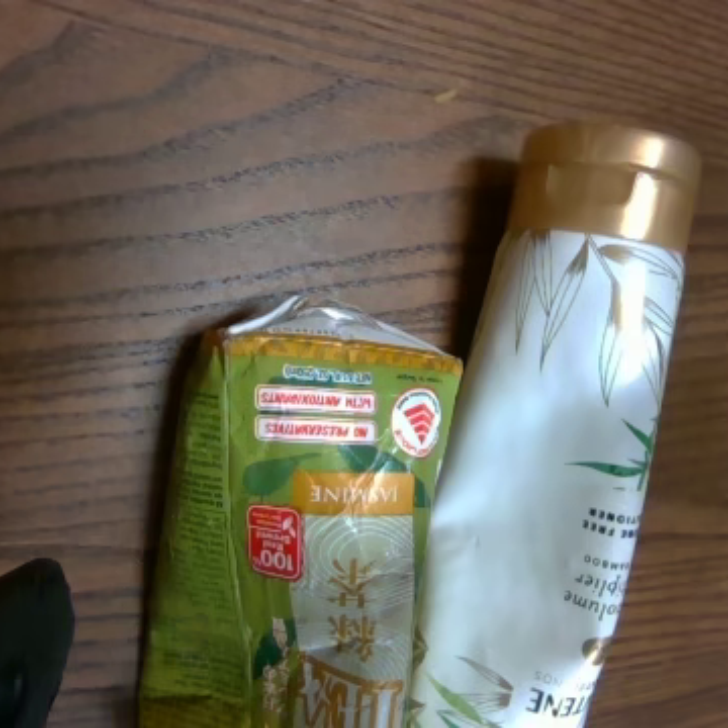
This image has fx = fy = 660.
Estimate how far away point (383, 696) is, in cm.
13.3
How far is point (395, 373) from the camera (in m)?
0.14
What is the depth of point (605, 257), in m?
0.16
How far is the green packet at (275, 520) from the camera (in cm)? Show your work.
Actual size ≈ 5.6 cm
Edge pixels: (168, 503), (424, 544)
Apparent size = √((424 − 168)² + (544 − 503)²) = 259 px
Distance = focal length × actual size / apparent size = 660 × 5.6 / 259 = 14.3 cm
